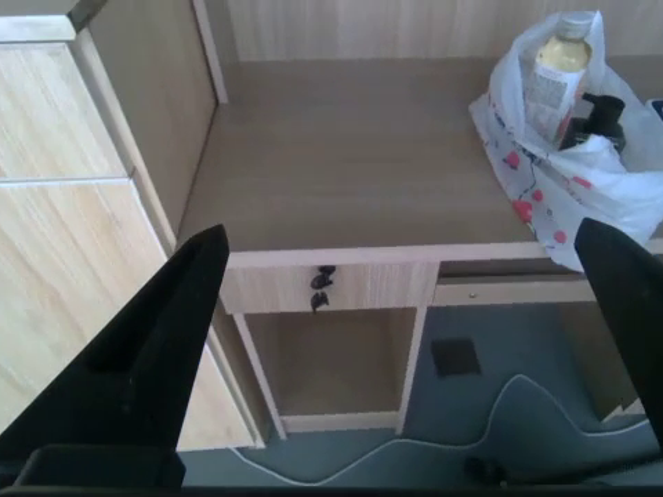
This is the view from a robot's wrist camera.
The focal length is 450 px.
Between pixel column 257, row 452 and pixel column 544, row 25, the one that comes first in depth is pixel column 544, row 25.
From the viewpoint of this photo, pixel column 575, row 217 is 45.8 cm away.
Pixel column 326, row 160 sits 58.6 cm from the camera.
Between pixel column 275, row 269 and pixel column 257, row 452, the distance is 58.2 cm.
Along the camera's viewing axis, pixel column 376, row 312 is 102.0 cm out.
